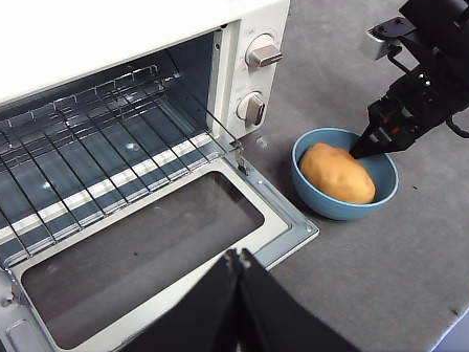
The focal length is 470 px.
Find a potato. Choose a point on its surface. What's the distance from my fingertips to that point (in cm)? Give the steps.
Where the fingertips would meet: at (240, 282), depth: about 12.3 cm
Potato: at (328, 167), depth: about 53.7 cm
Ahead = object depth - fingertip depth = 53.7 - 12.3 = 41.4 cm
Right of the fingertips: about 10.2 cm
Down from the fingertips: about -3.1 cm
Straight-line distance = sqrt(ahead^2 + right^2 + down^2) = sqrt(41.4^2 + 10.2^2 + (-3.1)^2) = 42.8 cm
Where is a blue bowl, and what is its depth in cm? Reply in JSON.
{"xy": [379, 165], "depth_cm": 55.6}
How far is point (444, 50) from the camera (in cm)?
43.8
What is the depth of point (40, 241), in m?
0.458
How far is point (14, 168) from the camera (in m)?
0.510
